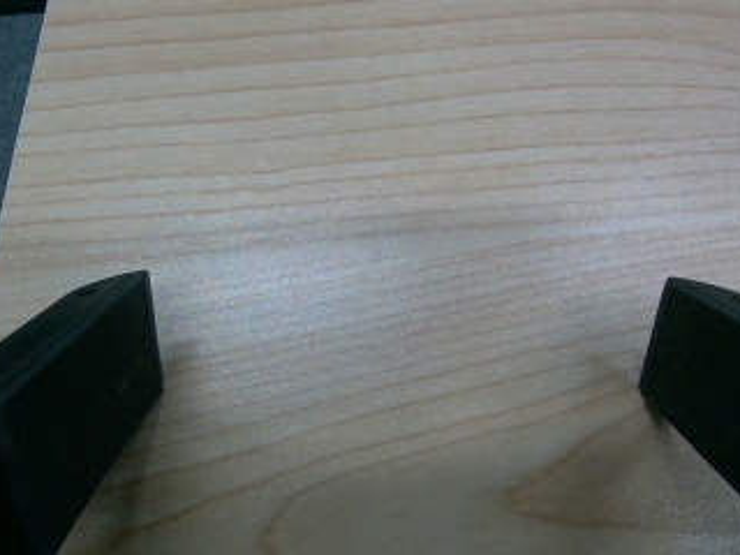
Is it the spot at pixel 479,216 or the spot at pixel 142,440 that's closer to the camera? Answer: the spot at pixel 142,440
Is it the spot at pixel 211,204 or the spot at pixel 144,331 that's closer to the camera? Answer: the spot at pixel 144,331
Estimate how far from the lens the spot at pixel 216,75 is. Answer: 13.3 centimetres
